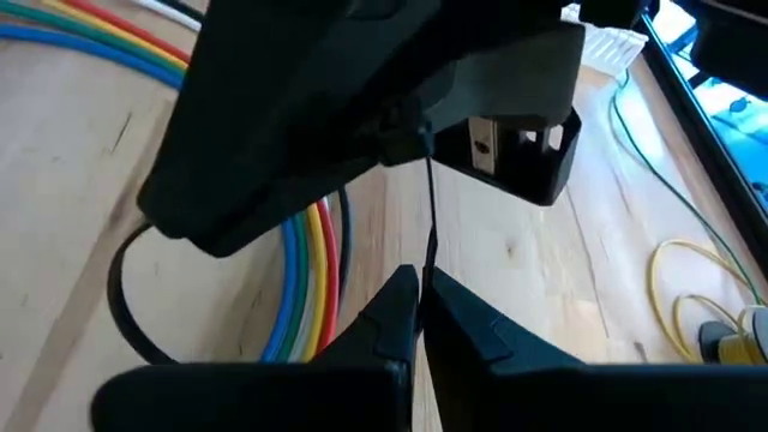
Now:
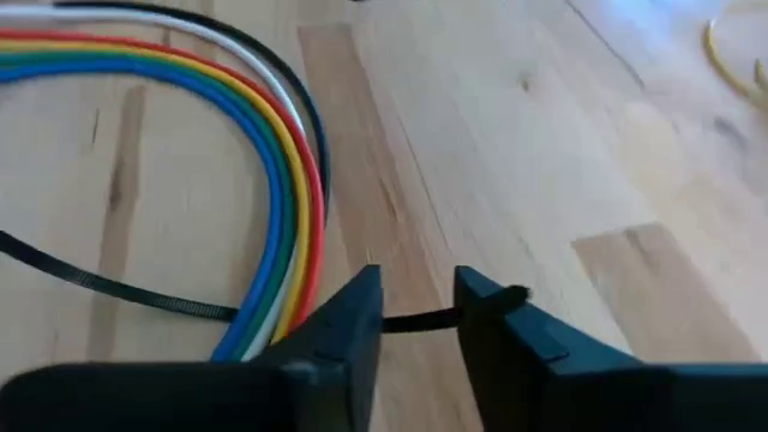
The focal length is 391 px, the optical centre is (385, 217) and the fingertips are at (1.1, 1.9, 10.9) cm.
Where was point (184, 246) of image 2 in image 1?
[166, 297]
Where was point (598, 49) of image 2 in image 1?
[573, 237]
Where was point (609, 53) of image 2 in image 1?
[580, 245]
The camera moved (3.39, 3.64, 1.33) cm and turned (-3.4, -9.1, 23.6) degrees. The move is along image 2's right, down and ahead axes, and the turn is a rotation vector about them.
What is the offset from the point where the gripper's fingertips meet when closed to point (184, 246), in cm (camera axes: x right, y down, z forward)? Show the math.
Same point in image 1: (166, 297)
Lens distortion: small
Corrected for the turn = (166, 297) rotated by (3.4, 9.1, -23.6) degrees = (283, 332)
Disparity in x = 283 - 184 = 99 px
Pixels from centre = 283 - 385 = -102 px
Depth = (focal length × move right - pixels from centre × move ahead) / disparity = (391 × 3.39 - (-102) × 1.33) / 99 = (1325.49 - (-135.66)) / 99 = 1461.15 / 99 = 14.8 cm
Right of the camera = (x - centre x) × depth / focal length = (184 - 385) × 14.8 / 391 = -7.6 cm
Down from the camera = (y - centre y) × depth / focal length = (246 - 217) × 14.8 / 391 = 1.1 cm
Offset = (right, down, depth) - fingertips = (-7.6, 1.1, 14.8) - (1.1, 1.9, 10.9) = (-8.7, -0.8, 3.9) cm
Is that point where the fingertips would close? no
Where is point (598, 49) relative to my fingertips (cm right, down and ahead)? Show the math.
Same point in image 1: (573, 237)
Lens distortion: small
Corrected for the turn = (573, 237) rotated by (3.4, 9.1, -23.6) degrees = (642, 117)
Disparity in y = 117 - 49 = 68 px
Pixels from centre = 117 - 217 = -100 px
Depth = (focal length × move down - pixels from centre × move ahead) / disparity = (391 × 3.64 - (-100) × 1.33) / 68 = (1423.24 - (-133)) / 68 = 1556.24 / 68 = 22.9 cm
Right of the camera ≈ 12.7 cm
Down from the camera ≈ -9.9 cm
Offset = (right, down, depth) - fingertips = (12.7, -9.9, 22.9) - (1.1, 1.9, 10.9) = (11.6, -11.8, 12.0) cm
Is that point where the fingertips would close? no
